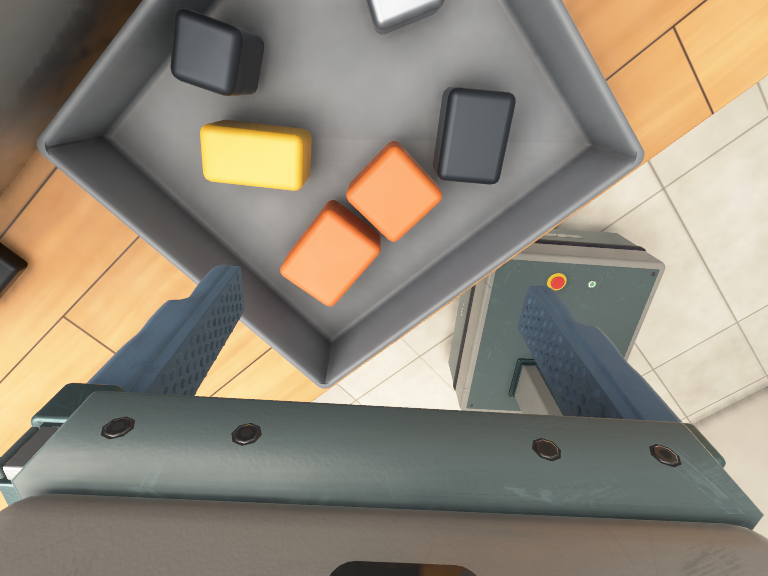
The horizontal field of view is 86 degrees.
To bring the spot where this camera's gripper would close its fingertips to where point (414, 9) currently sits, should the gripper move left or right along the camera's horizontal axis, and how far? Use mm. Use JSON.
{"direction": "right", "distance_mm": 24}

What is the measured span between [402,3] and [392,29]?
30 millimetres

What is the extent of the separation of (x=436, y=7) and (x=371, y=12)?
52mm

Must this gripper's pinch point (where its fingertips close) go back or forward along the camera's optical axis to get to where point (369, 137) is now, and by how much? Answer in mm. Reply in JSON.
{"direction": "forward", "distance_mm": 248}

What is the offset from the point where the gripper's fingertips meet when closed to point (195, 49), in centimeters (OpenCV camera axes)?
(-14.1, -18.1, 14.3)

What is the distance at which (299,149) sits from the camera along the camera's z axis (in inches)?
14.19

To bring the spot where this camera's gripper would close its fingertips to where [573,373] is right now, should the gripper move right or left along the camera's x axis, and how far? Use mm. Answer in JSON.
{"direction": "right", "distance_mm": 56}

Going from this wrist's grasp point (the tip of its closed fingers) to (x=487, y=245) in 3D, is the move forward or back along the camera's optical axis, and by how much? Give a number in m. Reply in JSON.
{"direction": "forward", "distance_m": 0.253}

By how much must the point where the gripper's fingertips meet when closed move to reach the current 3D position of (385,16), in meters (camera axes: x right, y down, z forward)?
(0.001, -0.218, 0.161)

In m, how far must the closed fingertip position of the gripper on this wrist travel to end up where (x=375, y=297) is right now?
0.33

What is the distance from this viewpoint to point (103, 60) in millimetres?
308

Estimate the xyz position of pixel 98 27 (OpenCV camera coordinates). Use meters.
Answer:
(-0.233, -0.212, 0.336)

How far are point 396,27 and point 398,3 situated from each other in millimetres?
26

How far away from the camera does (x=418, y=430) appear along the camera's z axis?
0.235ft

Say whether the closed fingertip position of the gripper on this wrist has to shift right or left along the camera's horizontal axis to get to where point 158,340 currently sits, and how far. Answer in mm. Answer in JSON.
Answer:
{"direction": "left", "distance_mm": 60}

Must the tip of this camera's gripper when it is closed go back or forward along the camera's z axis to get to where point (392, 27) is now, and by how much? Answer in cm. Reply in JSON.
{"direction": "forward", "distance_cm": 17.2}

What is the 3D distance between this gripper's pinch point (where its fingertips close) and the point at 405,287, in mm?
320

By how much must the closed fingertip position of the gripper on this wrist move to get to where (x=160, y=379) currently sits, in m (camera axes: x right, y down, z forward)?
(-0.054, 0.018, -0.064)

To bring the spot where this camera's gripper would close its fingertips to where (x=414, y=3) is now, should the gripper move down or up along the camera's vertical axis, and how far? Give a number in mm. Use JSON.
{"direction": "up", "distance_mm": 225}

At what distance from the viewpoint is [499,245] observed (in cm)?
40.0
